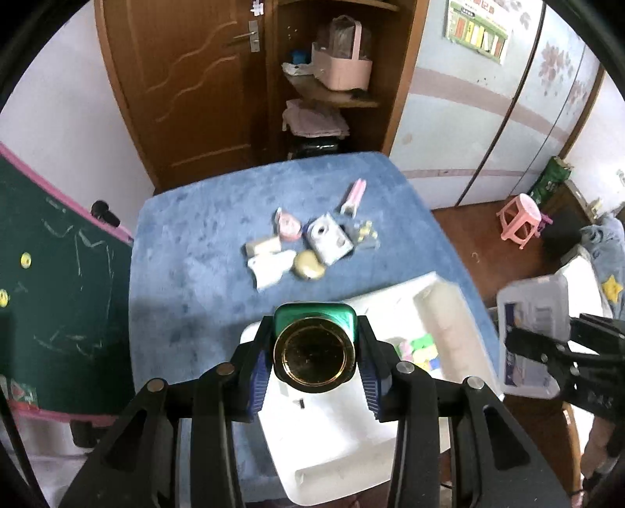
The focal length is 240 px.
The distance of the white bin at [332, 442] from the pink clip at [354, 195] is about 44.2 cm.
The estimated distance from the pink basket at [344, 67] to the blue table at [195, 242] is 77.8 cm.
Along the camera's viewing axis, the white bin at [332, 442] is 26.8 cm out.
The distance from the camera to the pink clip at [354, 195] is 47.2 cm.
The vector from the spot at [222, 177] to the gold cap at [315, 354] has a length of 52.6 cm.
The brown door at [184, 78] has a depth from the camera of 81.6 cm.
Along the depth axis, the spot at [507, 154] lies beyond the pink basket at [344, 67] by 38.9 cm.
